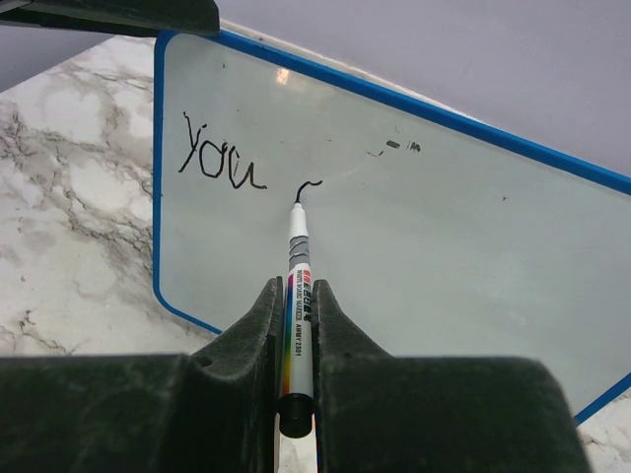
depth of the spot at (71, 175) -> 391 millimeters
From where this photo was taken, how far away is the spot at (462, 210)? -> 190 millimeters
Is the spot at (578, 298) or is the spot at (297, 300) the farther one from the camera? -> the spot at (578, 298)
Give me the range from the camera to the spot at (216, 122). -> 206 millimeters
